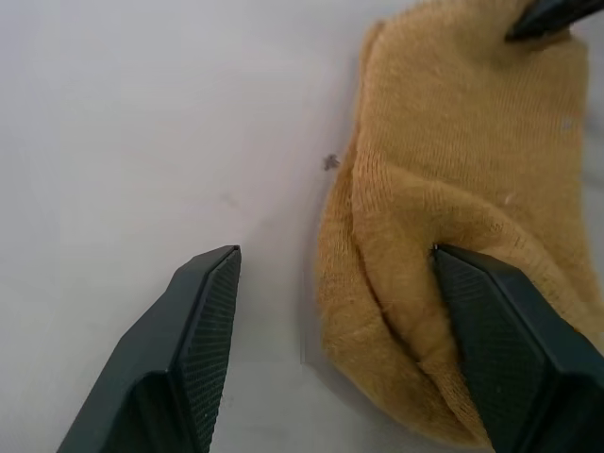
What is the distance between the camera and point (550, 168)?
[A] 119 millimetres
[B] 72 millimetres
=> [A] 119 millimetres
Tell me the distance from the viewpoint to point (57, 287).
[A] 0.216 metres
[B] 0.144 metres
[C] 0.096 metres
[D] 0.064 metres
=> [C] 0.096 metres
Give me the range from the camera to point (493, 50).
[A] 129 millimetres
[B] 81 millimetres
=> [A] 129 millimetres
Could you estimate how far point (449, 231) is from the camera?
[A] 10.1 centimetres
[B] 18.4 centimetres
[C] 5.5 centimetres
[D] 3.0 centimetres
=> [A] 10.1 centimetres
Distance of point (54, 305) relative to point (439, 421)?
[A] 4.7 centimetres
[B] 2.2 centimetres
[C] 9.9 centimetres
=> [C] 9.9 centimetres
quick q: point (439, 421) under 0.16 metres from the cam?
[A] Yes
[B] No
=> [A] Yes
